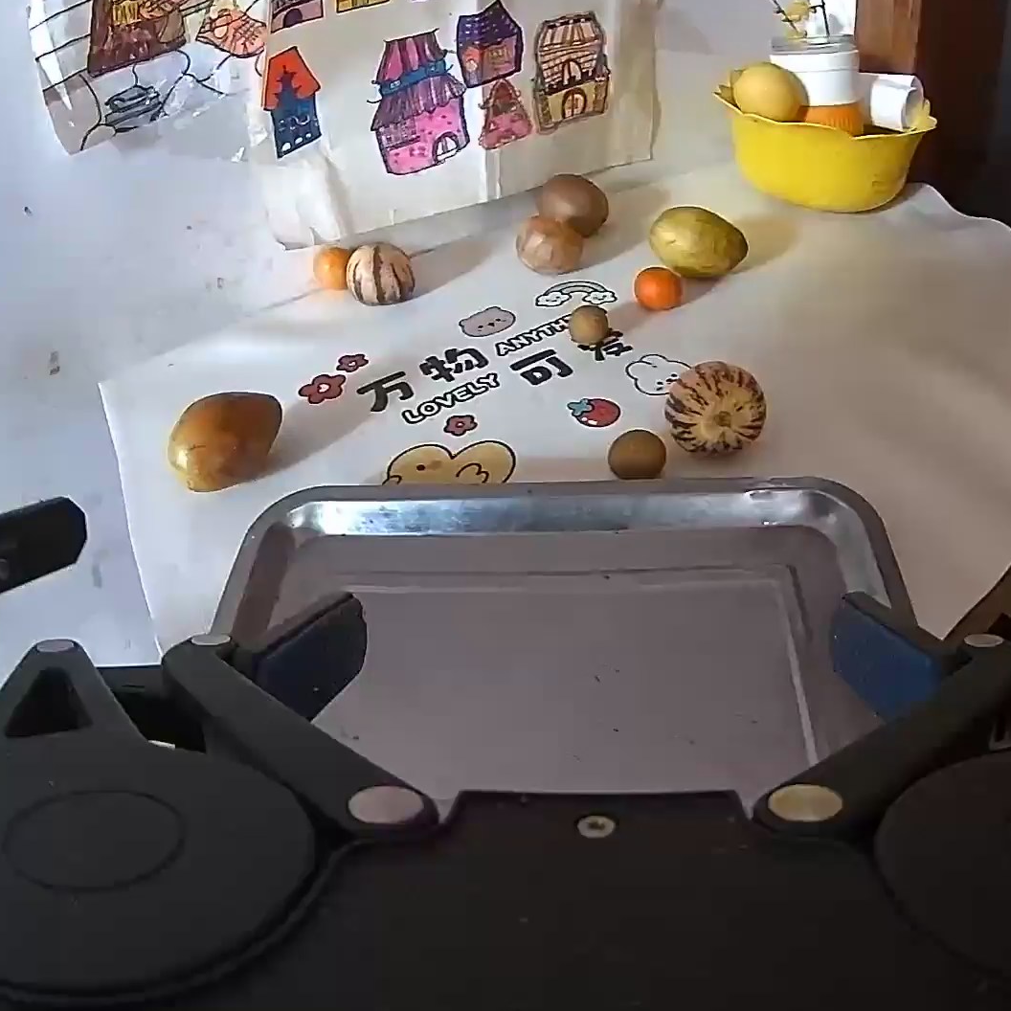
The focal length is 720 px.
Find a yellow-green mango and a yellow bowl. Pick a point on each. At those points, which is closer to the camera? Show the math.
Yellow-green mango: at (697, 241), depth ≈ 51.1 cm
Yellow bowl: at (824, 160), depth ≈ 56.9 cm
Comparison: 51.1 < 56.9
Answer: yellow-green mango
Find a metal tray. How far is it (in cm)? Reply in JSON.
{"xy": [551, 509], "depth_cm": 34.1}
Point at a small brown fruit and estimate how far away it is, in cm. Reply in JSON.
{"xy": [638, 454], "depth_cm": 37.0}
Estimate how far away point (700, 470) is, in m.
0.385
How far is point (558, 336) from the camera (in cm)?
48.7
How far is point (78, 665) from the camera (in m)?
0.066
